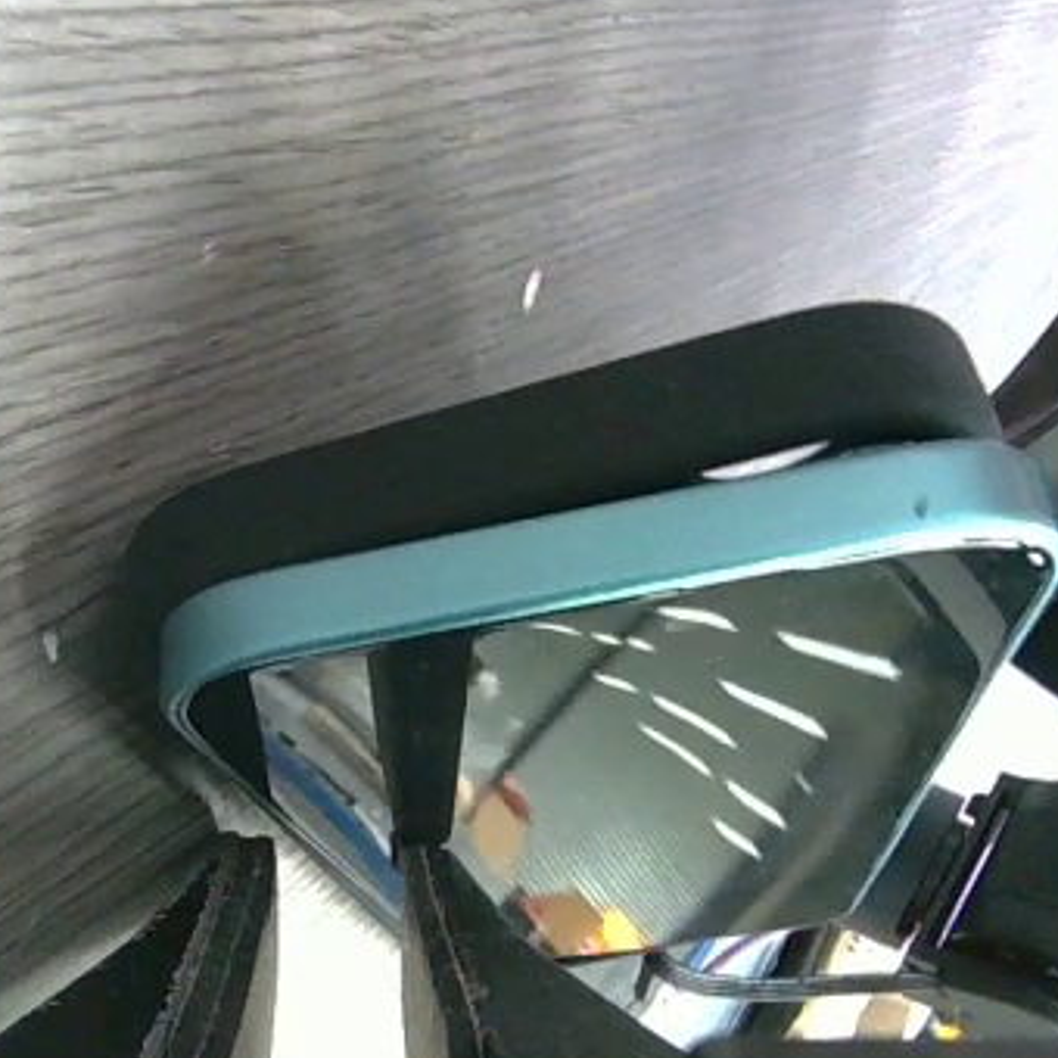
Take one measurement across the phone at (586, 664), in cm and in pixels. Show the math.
True span ≈ 7.6 cm
Edge pixels: (168, 721), (1043, 602)
Span in the image = √((1043 − 168)² + (721 − 602)²) = 883 px
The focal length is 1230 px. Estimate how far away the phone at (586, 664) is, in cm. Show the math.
Depth = focal length × true span ÷ span in the image = 1230 × 7.6 ÷ 883 = 10.6 cm
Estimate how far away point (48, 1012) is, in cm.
9.0
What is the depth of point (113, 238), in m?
0.093
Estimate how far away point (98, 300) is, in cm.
9.5
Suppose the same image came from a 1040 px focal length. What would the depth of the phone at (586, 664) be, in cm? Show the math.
Depth = focal length × true span ÷ span in the image = 1040 × 7.6 ÷ 883 = 9.0 cm
